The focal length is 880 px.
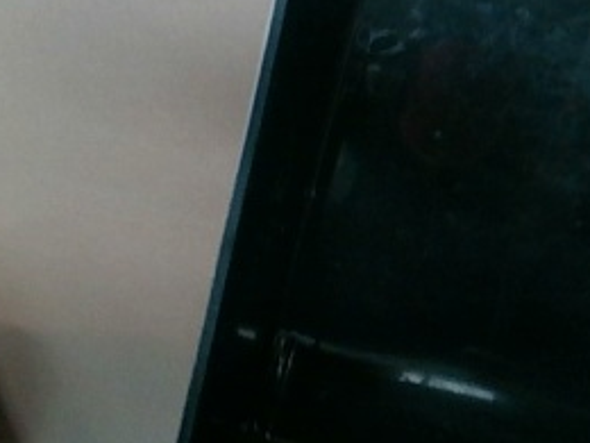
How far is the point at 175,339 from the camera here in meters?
0.367

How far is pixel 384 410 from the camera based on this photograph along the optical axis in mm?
362

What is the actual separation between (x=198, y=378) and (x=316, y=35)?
0.113 metres

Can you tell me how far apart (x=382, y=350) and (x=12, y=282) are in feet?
0.490

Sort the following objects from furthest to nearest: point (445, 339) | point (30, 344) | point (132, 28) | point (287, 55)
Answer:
point (30, 344) → point (445, 339) → point (132, 28) → point (287, 55)

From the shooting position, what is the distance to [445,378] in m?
0.353

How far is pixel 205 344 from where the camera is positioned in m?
0.249

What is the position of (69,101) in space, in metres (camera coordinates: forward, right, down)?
(0.339, -0.083, -0.045)

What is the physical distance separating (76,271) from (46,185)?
3.6cm

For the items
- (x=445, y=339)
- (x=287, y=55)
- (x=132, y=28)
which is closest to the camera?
(x=287, y=55)

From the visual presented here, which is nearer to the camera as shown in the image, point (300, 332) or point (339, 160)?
point (339, 160)

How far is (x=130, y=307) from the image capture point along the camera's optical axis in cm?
36.5

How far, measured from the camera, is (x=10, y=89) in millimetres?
341

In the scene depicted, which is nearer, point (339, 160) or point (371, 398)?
point (339, 160)

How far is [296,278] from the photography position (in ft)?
1.140

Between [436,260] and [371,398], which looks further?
[371,398]

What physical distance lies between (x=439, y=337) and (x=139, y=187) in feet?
0.427

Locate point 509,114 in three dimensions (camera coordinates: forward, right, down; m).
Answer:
(0.314, 0.078, -0.039)

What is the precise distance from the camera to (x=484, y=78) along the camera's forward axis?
31.0cm

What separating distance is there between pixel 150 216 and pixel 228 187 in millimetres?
33

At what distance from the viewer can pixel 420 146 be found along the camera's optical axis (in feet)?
1.059

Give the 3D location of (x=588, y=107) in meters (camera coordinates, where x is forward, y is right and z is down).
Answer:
(0.308, 0.107, -0.041)
